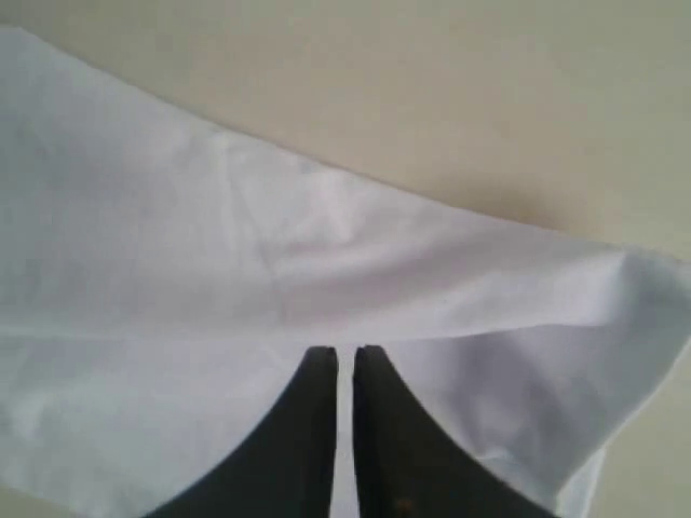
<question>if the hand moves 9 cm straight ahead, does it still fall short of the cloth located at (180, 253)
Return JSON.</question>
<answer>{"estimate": true}</answer>
